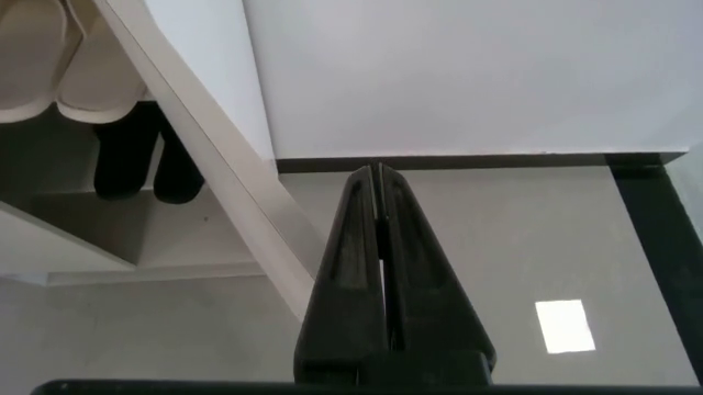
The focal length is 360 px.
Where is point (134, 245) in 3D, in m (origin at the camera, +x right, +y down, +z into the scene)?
(-0.455, 0.105, 0.750)

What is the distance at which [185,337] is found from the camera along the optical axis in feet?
2.652

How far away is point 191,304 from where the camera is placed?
81.4cm

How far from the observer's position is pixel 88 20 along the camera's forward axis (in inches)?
16.14

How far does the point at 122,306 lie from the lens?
31.96 inches

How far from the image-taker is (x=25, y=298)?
32.15 inches

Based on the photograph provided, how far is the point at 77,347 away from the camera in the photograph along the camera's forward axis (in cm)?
78.7

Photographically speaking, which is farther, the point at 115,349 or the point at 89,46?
the point at 115,349

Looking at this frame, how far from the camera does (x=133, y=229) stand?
0.764 meters

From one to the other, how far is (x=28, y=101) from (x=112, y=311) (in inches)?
23.87

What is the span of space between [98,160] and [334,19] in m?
0.451

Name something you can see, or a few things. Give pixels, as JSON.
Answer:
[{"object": "floor", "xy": [516, 241]}]

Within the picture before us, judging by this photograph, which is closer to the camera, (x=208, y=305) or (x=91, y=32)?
(x=91, y=32)

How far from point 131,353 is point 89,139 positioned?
0.481 m

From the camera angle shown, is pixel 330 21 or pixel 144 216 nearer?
pixel 330 21

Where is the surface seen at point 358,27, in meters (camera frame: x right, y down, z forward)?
(0.012, -0.237, 0.504)

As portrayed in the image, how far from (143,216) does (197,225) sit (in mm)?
123

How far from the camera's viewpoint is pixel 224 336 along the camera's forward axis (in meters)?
0.814
